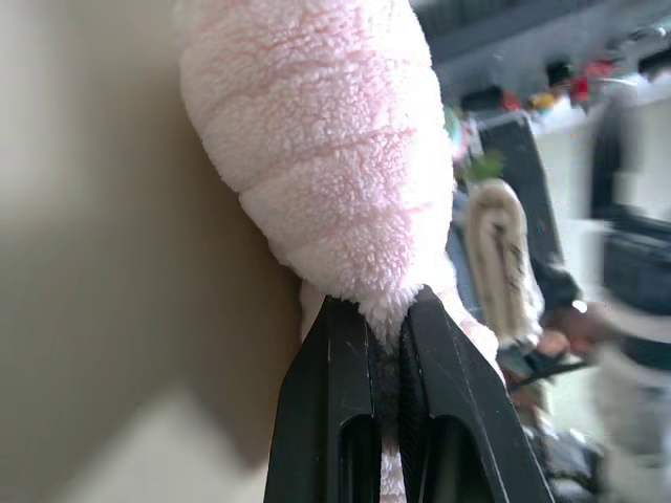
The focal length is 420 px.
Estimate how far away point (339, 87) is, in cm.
6.4
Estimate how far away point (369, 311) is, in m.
0.071
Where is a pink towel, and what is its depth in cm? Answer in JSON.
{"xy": [312, 94], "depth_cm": 6.3}
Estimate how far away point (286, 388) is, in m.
0.065
